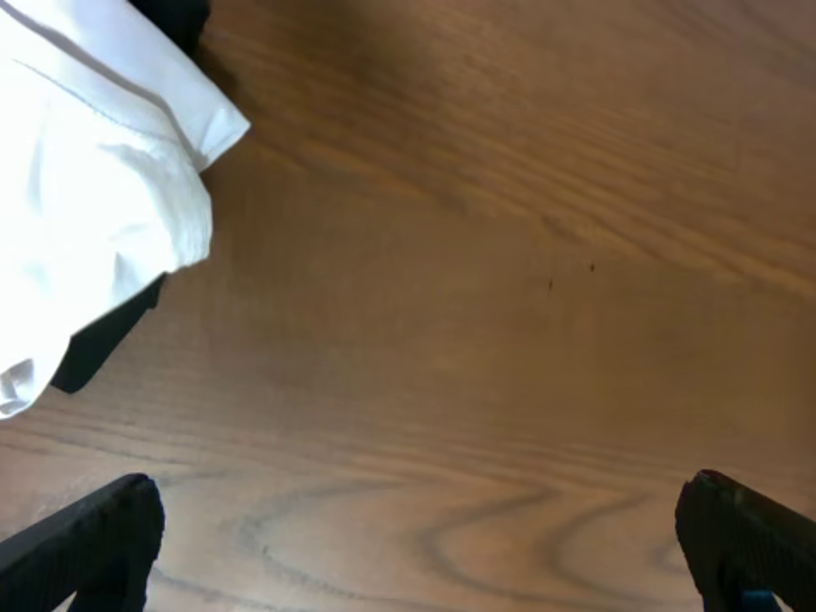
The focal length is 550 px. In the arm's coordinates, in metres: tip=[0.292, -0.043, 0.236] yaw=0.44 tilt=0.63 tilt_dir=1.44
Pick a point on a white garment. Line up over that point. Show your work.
White garment: at (41, 201)
Where the gripper would land: (266, 385)
Error right in the image ≈ -0.096 m
Error up in the image ≈ 0.080 m
Image right, in the arm's axes = (cos(yaw), sin(yaw)) = (cos(0.44), sin(0.44)) = (0.905, 0.426)
Image up, in the arm's axes = (-sin(yaw), cos(yaw)) = (-0.426, 0.905)
Move = error right × image right + error up × image up = -0.096 × (0.905, 0.426) + 0.080 × (-0.426, 0.905) = (-0.121, 0.032) m
Goal = tip + move = (0.292, -0.043) + (-0.121, 0.032) = (0.171, -0.011) m
Length of the move = √((-0.121)² + 0.032²) = 0.125 m
Already lined up (within 0.02 m)? 0.125 ≥ 0.02, so no
